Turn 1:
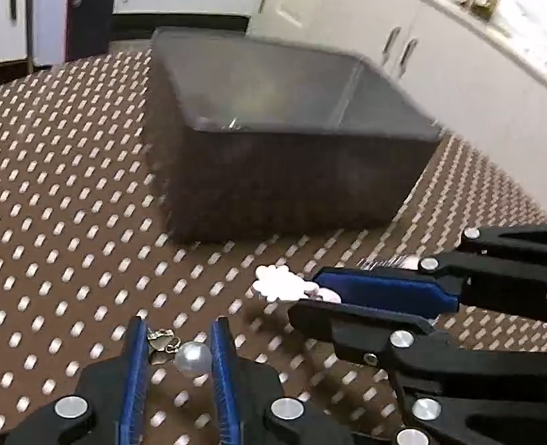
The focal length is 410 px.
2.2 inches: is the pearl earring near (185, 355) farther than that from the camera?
Yes.
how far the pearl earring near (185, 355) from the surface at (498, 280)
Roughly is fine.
Roughly 4 inches.
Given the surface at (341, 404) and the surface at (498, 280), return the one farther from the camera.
The surface at (341, 404).
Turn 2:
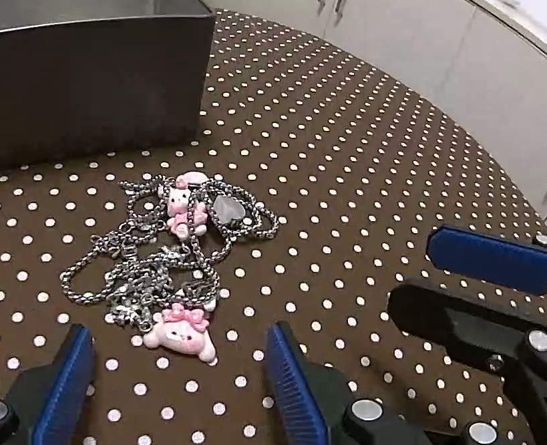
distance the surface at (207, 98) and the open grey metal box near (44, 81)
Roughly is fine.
Roughly 4 inches.
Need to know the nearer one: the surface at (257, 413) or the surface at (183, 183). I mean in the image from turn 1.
The surface at (257, 413).
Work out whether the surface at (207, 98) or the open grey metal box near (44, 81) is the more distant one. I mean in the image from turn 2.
The surface at (207, 98).
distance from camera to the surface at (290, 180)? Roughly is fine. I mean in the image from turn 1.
Roughly 7 inches.
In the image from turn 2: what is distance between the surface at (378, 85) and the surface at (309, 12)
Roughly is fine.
Roughly 35 inches.
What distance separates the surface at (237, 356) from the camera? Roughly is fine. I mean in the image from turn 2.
Roughly 5 inches.
